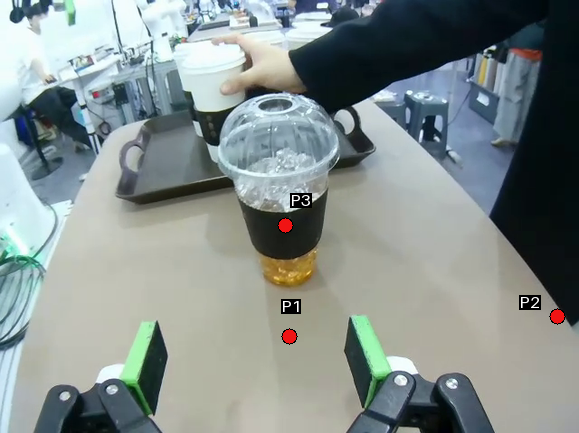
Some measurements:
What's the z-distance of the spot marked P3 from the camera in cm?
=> 25.2 cm
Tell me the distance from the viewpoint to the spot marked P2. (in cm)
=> 25.6 cm
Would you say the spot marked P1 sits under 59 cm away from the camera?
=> Yes
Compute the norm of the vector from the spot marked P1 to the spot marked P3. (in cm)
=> 10.3 cm
